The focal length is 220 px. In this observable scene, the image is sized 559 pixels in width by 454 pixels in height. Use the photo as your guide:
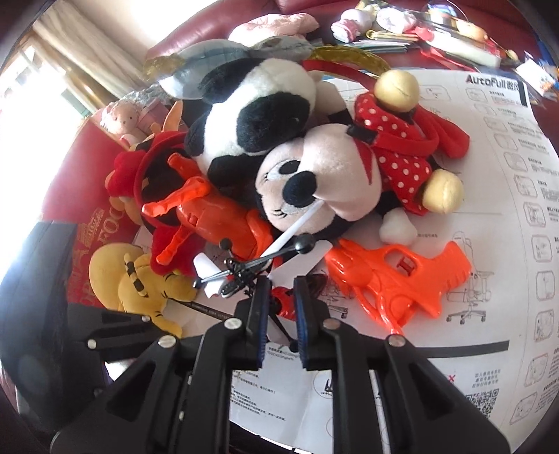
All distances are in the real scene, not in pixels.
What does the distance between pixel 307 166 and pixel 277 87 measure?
5.8 cm

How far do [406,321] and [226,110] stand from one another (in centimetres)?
19.8

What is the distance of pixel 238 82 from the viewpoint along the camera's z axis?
0.395 feet

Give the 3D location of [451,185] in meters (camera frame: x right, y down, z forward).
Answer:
(0.127, -0.032, 0.119)

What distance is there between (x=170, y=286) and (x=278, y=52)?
26.0cm

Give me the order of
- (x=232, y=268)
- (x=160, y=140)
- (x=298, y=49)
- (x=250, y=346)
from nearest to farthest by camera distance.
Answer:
(x=250, y=346) < (x=232, y=268) < (x=298, y=49) < (x=160, y=140)

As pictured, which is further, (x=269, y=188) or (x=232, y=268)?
(x=269, y=188)

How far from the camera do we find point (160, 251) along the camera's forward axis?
19.0cm

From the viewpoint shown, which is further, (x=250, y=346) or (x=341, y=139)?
(x=341, y=139)

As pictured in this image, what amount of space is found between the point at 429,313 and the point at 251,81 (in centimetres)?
20.1

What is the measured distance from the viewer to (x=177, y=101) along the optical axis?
303mm

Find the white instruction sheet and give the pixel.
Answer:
(489, 217)

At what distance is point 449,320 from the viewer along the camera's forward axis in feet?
0.393

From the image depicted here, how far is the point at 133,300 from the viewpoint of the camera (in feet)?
0.645

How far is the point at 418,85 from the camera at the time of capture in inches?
4.18

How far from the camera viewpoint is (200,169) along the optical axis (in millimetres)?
211

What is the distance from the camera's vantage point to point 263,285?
10.7 cm

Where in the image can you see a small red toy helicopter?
(285, 300)

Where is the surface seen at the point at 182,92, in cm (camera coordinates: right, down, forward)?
(-8.8, -12.2, 14.9)

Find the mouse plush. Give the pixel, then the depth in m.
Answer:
(314, 182), 0.131 m
